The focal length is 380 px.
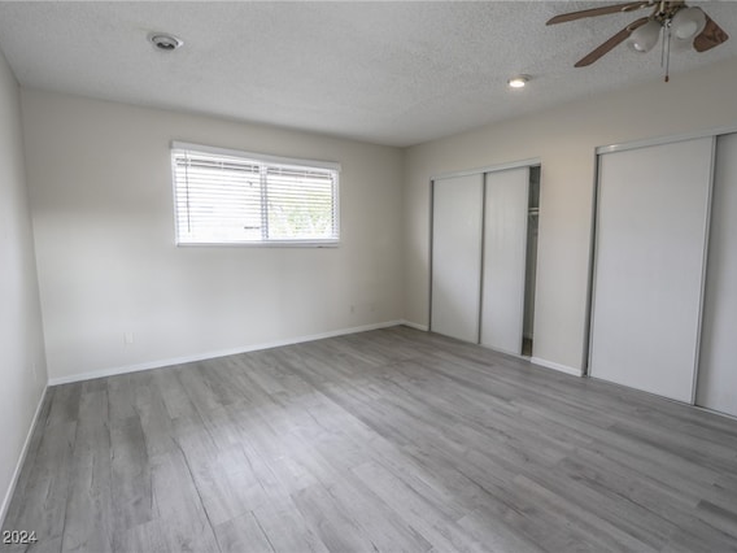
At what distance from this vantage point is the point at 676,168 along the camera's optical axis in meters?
2.93

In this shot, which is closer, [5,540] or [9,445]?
[5,540]

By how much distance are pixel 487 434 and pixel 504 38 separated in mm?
2576

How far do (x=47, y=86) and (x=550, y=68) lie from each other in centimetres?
398

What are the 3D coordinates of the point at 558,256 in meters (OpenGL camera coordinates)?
(1.88, 0.20, -3.73)

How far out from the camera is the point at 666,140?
296 cm

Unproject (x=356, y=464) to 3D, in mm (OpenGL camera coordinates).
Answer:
(-70, -1119, -2286)

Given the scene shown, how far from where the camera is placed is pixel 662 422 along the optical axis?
2.72 meters

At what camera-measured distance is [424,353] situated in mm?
4385

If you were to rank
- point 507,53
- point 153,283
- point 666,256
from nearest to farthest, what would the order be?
point 507,53
point 666,256
point 153,283

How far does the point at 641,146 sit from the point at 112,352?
507 centimetres

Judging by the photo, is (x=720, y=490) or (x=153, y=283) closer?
(x=720, y=490)

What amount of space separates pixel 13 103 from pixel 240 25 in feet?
6.64

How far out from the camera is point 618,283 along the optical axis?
10.9ft

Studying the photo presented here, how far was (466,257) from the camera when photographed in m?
4.73

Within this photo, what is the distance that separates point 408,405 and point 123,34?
3.17m

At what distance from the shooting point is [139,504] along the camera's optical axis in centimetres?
197

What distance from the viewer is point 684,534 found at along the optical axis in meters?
1.71

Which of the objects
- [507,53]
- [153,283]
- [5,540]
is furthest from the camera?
[153,283]

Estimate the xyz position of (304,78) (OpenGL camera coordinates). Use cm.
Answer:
(-49, 154, -299)

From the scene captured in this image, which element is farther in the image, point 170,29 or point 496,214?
point 496,214

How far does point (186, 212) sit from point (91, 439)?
223 centimetres

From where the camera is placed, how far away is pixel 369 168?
5.23m
